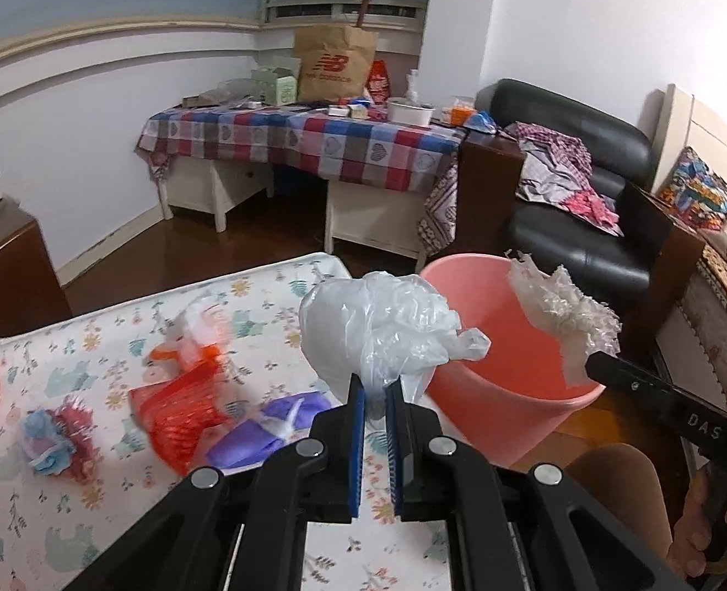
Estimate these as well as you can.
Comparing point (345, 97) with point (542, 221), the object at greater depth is point (345, 97).
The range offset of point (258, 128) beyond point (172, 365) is 77.9 centimetres.
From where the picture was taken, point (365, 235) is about 123.5 centimetres away.
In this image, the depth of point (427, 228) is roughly 102.1 centimetres.
